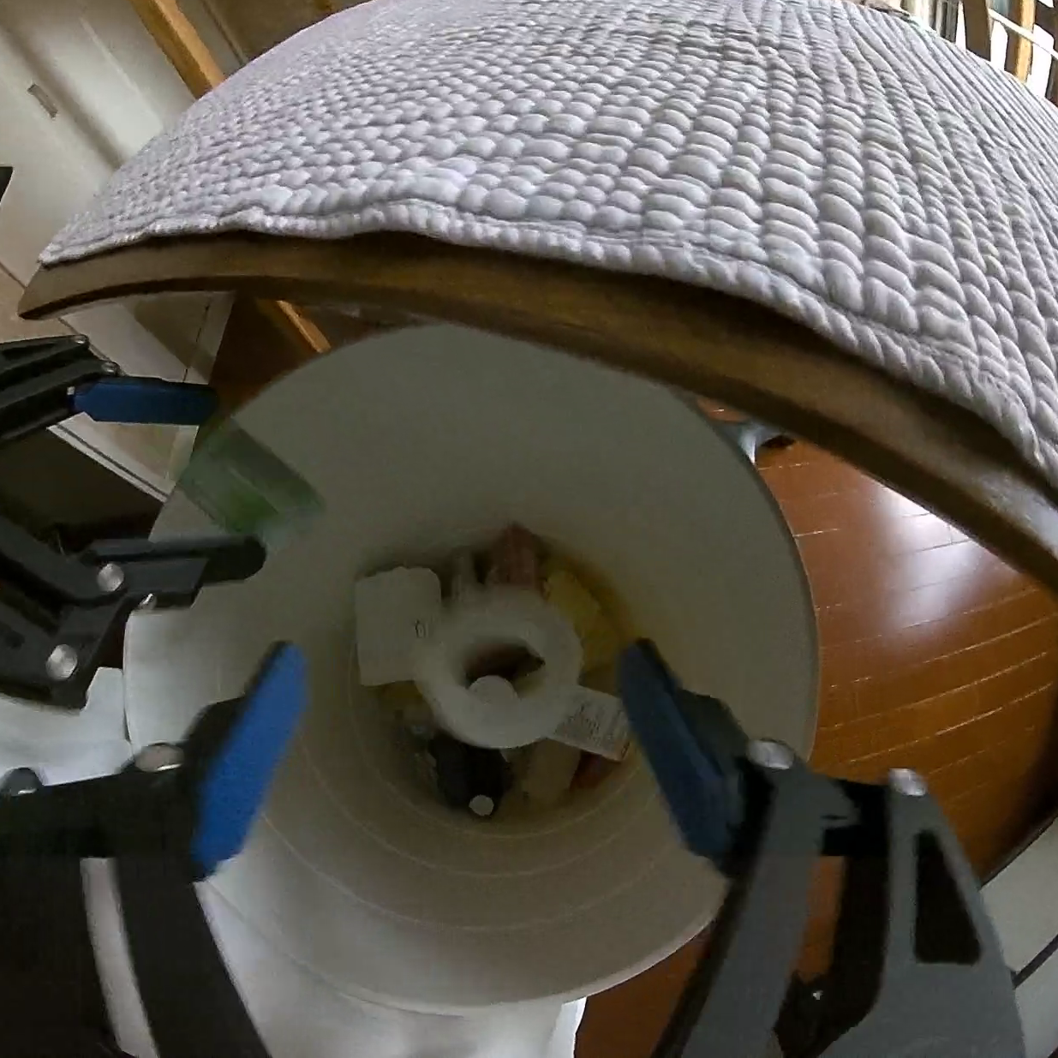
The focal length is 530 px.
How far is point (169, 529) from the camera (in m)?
0.230
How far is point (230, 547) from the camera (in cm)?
14.3
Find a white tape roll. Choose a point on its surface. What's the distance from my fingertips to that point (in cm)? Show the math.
Where the fingertips would meet: at (467, 671), depth ≈ 12.9 cm
White tape roll: at (493, 720), depth ≈ 31.0 cm
Forward = object depth − fingertip depth = 31.0 − 12.9 = 18.1 cm
Right of the fingertips ≈ 1.7 cm
Down from the fingertips ≈ 8.3 cm
Straight-line distance = √(forward² + right² + down²) = √(18.1² + 1.7² + 8.3²) = 20.0 cm
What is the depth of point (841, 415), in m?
0.073
